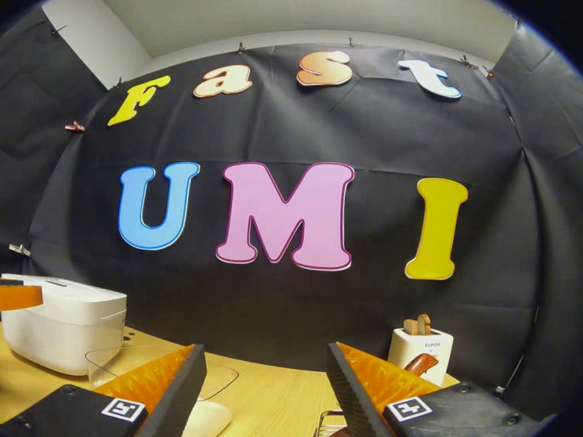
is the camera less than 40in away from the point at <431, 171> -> yes
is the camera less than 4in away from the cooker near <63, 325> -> no
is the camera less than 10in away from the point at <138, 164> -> no
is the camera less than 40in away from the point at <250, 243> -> yes
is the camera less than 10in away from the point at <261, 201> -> no
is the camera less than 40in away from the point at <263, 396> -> yes
